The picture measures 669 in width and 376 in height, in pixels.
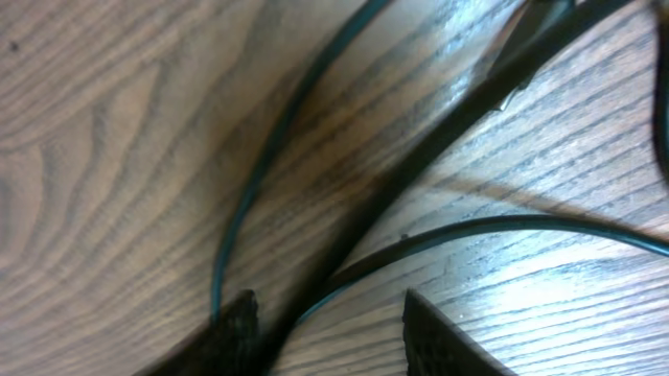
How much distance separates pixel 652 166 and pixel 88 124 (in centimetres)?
19.0

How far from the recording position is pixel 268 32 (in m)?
0.105

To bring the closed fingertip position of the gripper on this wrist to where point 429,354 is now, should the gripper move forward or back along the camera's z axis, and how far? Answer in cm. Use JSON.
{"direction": "back", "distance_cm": 2.2}

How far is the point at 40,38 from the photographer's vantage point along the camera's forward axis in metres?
0.116

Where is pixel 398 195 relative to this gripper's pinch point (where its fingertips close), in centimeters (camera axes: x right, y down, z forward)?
(2.3, -3.1, 2.2)

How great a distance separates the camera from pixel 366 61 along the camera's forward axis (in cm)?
10.3

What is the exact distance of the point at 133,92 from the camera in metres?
0.118

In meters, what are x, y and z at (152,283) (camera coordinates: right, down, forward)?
(-0.081, 0.042, 0.150)

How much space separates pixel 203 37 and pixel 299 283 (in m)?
0.096

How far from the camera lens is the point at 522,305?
126 millimetres

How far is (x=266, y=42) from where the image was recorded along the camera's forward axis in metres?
0.106

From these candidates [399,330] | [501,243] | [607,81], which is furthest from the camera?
[399,330]

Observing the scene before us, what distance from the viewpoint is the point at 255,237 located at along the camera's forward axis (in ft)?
0.434

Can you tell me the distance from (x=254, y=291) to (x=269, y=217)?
0.036 metres

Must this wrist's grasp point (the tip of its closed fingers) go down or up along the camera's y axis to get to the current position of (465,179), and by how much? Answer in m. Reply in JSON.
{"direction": "up", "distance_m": 0.037}

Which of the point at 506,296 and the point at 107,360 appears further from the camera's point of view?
the point at 107,360

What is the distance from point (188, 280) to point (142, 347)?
5.4cm

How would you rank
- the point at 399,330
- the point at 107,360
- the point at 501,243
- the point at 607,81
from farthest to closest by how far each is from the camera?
the point at 107,360
the point at 399,330
the point at 501,243
the point at 607,81

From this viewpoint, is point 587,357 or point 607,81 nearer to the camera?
point 607,81

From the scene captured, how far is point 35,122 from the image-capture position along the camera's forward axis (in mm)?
129

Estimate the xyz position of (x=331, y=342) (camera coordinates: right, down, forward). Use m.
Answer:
(-0.002, 0.066, 0.146)

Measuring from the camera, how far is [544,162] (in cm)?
10.6

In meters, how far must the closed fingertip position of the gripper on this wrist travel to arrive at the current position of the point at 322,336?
0.059

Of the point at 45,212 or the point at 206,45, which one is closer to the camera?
the point at 206,45

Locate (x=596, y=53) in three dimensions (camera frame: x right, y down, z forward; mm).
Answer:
(72, -38, 93)

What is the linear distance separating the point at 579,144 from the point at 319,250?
3.65 inches

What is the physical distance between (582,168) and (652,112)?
0.023 metres
